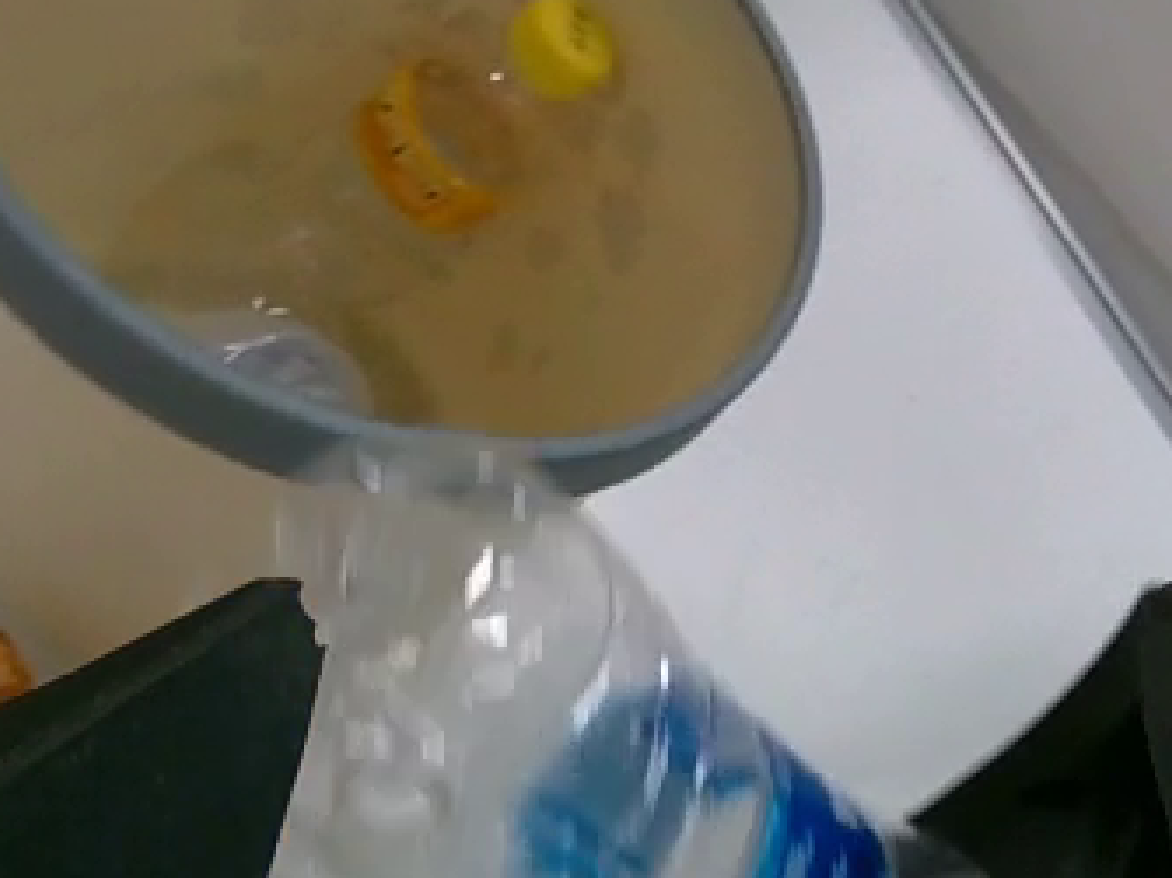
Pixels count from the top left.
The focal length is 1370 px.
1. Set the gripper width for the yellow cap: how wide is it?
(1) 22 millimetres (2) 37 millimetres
(2) 37 millimetres
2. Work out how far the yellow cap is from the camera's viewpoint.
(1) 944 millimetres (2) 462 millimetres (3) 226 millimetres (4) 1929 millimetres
(2) 462 millimetres
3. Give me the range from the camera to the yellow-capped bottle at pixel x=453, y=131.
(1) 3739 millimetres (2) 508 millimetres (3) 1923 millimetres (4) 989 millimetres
(2) 508 millimetres
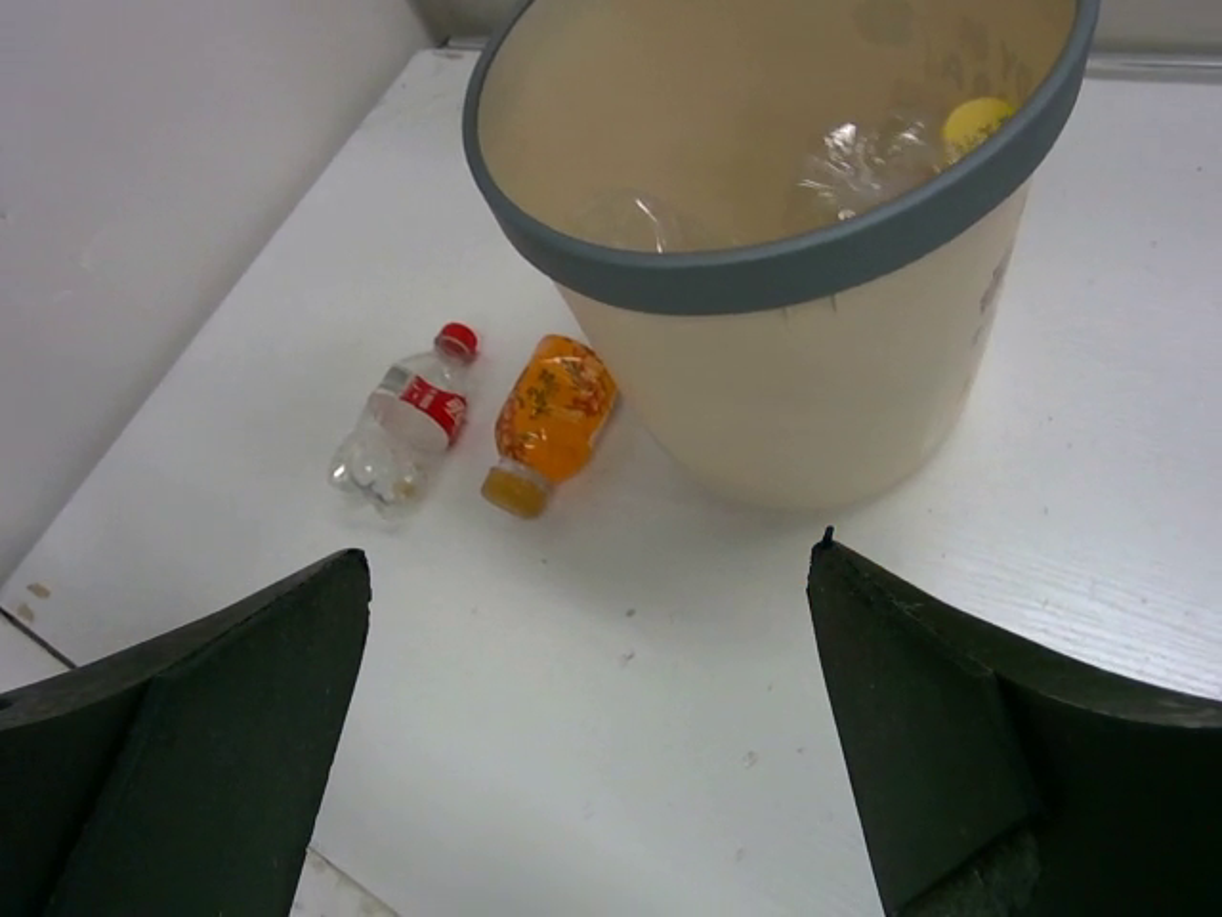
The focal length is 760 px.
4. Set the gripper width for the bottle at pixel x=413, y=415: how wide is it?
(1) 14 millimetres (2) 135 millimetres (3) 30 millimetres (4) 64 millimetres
(4) 64 millimetres
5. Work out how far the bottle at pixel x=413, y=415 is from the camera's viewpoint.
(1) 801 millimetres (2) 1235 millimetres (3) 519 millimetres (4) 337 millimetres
(3) 519 millimetres
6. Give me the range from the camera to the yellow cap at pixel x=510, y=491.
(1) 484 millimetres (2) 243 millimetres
(1) 484 millimetres
